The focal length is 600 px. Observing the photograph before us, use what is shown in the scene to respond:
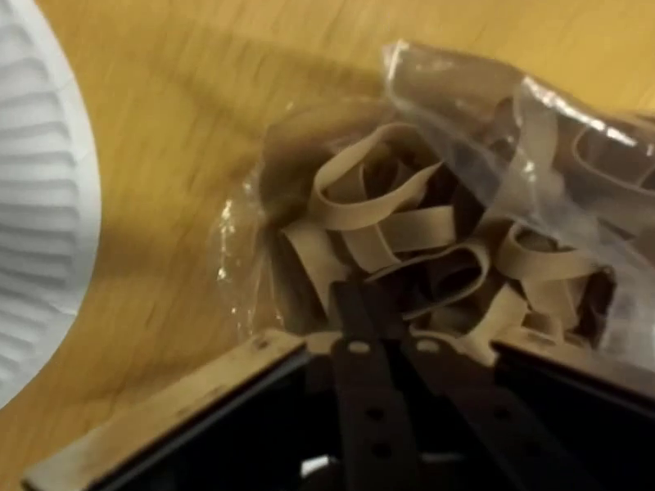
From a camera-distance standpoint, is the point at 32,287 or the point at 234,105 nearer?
the point at 32,287

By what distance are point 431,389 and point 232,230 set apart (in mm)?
116

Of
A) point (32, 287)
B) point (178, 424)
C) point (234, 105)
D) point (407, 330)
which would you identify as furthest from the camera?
point (234, 105)

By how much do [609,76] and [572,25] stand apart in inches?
1.39

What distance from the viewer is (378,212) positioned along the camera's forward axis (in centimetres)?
19.2

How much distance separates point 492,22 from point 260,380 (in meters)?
0.169

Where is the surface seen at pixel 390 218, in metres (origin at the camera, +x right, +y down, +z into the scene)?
(0.019, -0.009, 0.195)

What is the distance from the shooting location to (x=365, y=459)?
0.307 ft

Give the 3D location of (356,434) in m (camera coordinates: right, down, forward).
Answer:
(0.005, 0.031, 0.099)

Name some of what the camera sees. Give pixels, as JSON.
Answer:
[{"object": "bag", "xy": [643, 308]}, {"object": "rubber bands", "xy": [418, 228]}]

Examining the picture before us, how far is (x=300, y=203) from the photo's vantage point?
211 millimetres

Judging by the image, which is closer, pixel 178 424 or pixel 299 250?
pixel 178 424

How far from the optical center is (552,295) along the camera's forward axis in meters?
0.202

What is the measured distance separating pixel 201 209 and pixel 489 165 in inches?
3.82

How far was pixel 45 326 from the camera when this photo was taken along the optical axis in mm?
170

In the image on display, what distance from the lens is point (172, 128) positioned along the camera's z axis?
0.619 feet

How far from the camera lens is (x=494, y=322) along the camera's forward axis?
0.640 feet

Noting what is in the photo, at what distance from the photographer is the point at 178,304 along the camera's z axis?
8.91 inches
